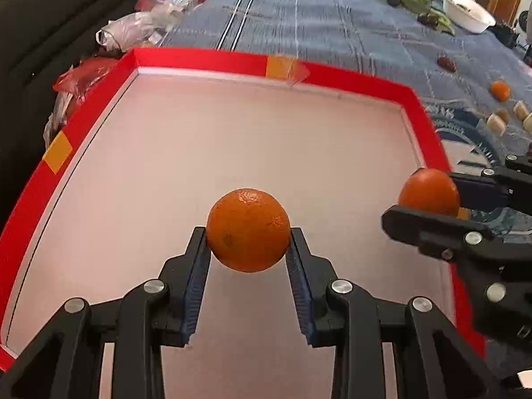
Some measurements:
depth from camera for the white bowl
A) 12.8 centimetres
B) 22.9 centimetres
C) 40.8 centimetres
C) 40.8 centimetres
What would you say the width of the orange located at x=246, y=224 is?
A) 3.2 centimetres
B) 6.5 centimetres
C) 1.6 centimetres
A) 3.2 centimetres
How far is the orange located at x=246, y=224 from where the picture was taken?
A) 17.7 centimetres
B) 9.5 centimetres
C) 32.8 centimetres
B) 9.5 centimetres
